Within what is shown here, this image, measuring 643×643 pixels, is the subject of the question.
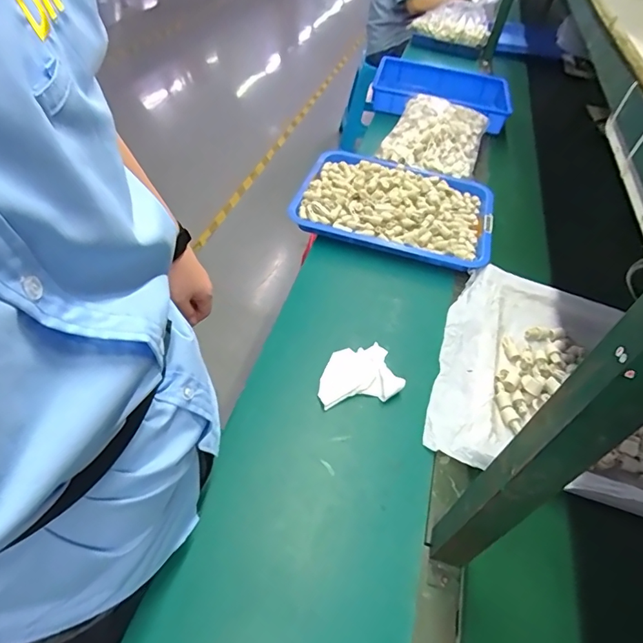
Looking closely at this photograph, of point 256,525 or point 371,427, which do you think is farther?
point 371,427

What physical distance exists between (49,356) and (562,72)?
253.8 centimetres

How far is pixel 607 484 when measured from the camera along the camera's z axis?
2.118 feet

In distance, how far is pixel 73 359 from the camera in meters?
0.26

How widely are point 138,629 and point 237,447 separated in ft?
0.76

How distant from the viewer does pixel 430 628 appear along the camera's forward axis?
0.52 m

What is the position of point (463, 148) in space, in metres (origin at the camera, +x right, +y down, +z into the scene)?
(0.375, -0.458, 1.210)

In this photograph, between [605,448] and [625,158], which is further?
[625,158]

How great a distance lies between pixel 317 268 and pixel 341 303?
0.10m

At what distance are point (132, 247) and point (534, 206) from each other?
4.217 feet

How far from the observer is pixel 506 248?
1.38 m

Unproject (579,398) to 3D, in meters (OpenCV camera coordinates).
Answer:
(0.182, 0.054, 0.323)

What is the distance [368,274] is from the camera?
0.92 m

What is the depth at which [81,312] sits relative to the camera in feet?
0.84

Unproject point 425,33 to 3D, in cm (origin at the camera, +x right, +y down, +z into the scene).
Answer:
(50.7, -139.8, 222.4)

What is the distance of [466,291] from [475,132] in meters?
0.60

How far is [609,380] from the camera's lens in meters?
0.29

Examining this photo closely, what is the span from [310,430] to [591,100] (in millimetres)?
1785

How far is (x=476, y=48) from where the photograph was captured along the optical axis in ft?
6.81

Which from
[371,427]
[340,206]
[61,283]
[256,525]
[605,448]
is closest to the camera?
[61,283]

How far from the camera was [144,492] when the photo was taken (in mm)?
339

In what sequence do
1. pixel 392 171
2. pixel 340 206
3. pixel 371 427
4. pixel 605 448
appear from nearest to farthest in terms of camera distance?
pixel 605 448
pixel 371 427
pixel 340 206
pixel 392 171

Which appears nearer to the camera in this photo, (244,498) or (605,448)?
(605,448)
